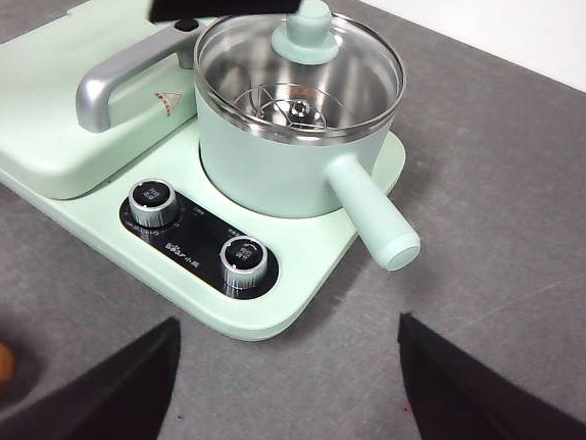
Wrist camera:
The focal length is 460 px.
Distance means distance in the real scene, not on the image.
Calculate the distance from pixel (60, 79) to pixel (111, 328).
~213 mm
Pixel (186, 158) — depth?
~396 mm
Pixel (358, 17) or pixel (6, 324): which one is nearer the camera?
pixel (6, 324)
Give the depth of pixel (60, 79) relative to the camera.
~389 mm
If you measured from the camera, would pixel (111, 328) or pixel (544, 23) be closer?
pixel (111, 328)
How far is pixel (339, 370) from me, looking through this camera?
~352 mm
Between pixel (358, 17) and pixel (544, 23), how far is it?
~252 mm
